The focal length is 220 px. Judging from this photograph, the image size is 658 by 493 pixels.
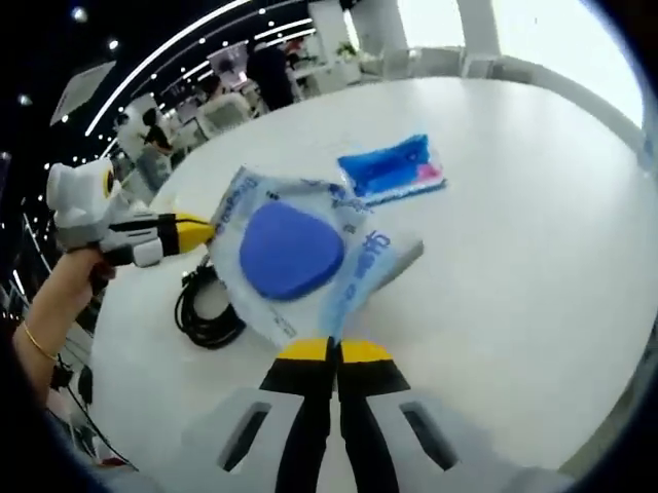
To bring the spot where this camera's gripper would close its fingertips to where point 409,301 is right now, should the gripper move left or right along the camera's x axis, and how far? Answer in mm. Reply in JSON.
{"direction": "right", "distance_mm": 53}

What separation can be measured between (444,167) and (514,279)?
0.614ft

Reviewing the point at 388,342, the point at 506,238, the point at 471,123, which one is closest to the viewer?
the point at 388,342

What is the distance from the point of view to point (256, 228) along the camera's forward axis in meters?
0.19

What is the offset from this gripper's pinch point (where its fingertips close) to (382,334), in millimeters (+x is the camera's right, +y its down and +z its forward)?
(28, 18, 33)

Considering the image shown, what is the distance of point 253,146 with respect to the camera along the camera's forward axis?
53.6 cm

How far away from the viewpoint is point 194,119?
8.132 ft

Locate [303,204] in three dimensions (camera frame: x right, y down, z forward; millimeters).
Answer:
(-25, -31, 178)

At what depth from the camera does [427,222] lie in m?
0.22

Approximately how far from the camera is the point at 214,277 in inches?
9.58

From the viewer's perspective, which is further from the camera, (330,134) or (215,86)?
(215,86)

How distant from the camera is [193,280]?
0.768 ft

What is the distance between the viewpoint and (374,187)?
0.27 meters

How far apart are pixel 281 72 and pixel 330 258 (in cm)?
257.0

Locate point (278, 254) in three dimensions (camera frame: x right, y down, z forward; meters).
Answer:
(-0.042, 0.009, 0.163)

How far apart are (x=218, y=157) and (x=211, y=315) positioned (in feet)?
1.85

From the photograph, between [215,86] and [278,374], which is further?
[215,86]

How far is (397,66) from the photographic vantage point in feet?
5.52

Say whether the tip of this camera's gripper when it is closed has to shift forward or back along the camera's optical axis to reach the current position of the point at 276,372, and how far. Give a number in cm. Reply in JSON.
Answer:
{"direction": "back", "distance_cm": 5.6}

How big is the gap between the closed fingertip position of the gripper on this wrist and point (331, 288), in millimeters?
30

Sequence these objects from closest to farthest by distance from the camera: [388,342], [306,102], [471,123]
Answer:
[388,342] → [471,123] → [306,102]

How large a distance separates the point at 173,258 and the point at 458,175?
47.2 centimetres

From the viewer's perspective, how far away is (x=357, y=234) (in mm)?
143

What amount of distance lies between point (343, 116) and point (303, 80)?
2726 mm

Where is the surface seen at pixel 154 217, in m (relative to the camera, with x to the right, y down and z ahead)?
(-0.192, -0.027, 0.175)

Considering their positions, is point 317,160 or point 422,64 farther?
point 422,64
